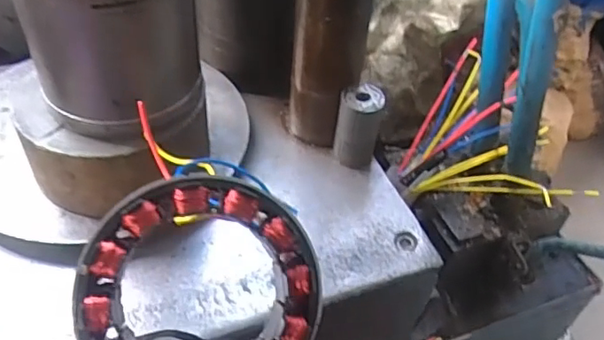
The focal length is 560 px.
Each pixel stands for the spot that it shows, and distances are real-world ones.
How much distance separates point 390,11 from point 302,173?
309 millimetres

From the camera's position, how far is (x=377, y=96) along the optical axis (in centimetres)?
49.5

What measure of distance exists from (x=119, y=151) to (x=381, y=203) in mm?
229

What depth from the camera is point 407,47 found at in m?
0.69

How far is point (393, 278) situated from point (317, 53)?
20.0 centimetres

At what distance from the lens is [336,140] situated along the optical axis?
522mm

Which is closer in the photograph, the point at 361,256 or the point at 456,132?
the point at 361,256

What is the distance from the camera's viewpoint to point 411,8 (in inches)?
28.28

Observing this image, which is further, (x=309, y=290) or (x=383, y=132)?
(x=383, y=132)

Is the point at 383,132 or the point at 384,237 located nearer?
the point at 384,237

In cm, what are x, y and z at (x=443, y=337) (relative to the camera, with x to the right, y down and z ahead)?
(15.7, 18.6, 62.2)

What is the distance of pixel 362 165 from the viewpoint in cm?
52.8

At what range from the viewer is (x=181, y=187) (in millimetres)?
271

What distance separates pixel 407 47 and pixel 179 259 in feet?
1.32

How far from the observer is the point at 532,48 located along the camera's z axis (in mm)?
501

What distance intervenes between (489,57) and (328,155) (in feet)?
0.62

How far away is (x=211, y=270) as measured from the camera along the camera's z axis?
0.44 m

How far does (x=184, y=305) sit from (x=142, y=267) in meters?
0.05

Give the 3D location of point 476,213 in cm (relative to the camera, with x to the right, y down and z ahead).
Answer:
(19.1, 4.8, 61.5)

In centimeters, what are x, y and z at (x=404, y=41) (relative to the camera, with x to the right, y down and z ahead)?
(12.6, -15.9, 69.0)

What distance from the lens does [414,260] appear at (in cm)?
46.2

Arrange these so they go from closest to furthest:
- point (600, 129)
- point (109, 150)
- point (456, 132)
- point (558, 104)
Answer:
point (109, 150) < point (456, 132) < point (558, 104) < point (600, 129)

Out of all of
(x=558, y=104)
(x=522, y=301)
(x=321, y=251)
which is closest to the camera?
(x=321, y=251)
